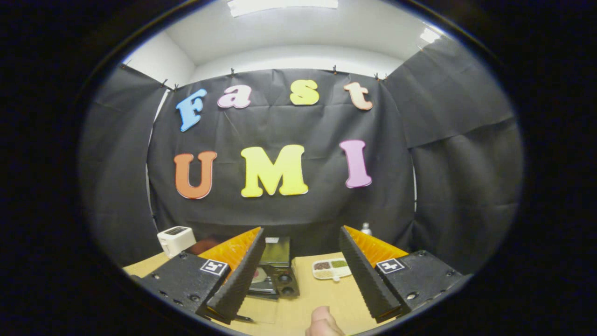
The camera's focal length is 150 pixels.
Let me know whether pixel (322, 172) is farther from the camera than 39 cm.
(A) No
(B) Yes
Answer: B
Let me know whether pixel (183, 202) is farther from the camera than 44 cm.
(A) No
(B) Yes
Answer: B
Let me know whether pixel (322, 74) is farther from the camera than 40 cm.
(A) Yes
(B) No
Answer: A
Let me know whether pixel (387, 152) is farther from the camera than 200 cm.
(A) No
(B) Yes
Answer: A
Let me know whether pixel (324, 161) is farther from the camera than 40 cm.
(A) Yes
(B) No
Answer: A
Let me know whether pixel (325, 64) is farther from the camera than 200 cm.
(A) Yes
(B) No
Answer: B
